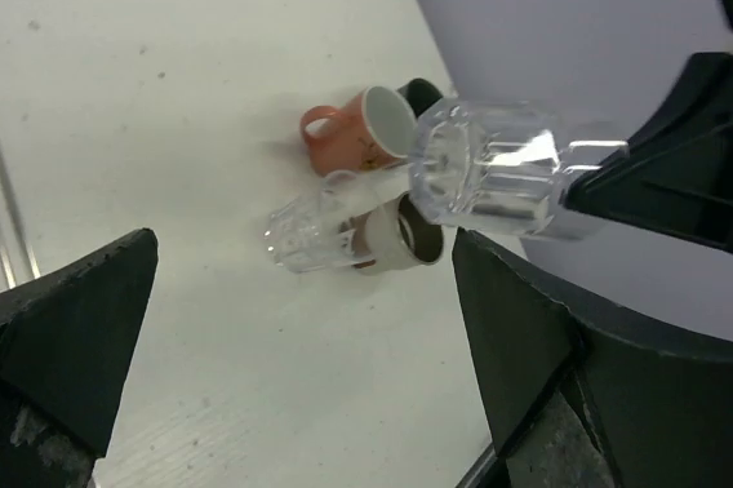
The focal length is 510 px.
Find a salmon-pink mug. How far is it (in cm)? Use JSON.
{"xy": [364, 136], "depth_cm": 48.0}
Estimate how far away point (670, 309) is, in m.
0.74
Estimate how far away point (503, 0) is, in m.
0.82
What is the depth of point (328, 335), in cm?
49.2
